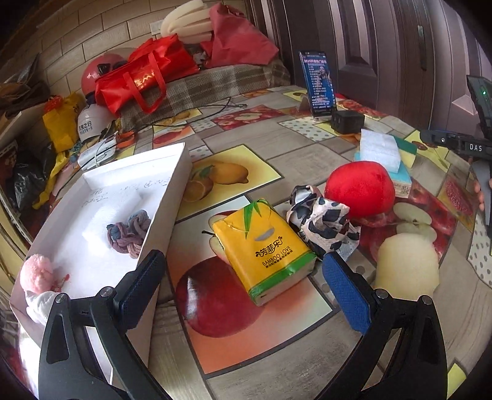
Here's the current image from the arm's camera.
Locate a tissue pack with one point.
(264,249)
